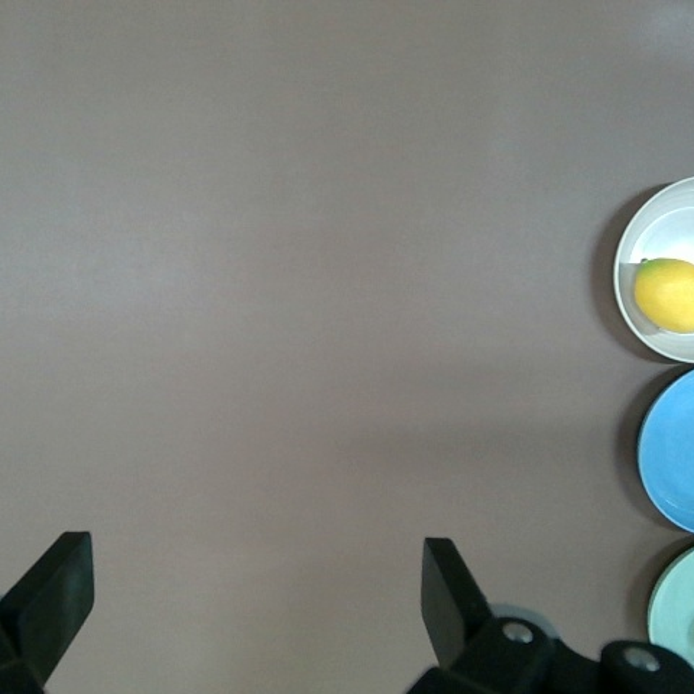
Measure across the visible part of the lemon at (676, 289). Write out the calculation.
Actual size ~ 7.4 cm
Edges: (676, 259), (676, 331)
Size in pixels = 331 - 259 = 72 px
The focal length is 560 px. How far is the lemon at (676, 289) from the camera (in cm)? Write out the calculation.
Depth = focal length * actual size / size in pixels = 560 * 7.4 / 72 = 57.6 cm
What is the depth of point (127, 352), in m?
0.579
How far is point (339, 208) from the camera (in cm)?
57.3
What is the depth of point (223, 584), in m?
0.601
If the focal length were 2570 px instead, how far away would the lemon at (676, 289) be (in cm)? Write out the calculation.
Depth = focal length * actual size / size in pixels = 2570 * 7.4 / 72 = 264.1 cm
